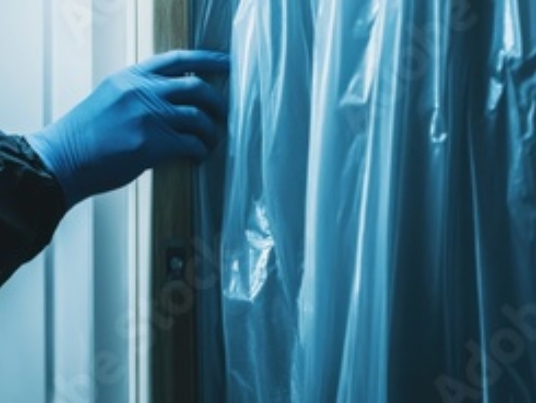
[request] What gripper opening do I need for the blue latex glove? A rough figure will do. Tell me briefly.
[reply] The true width of the blue latex glove is 8 cm.
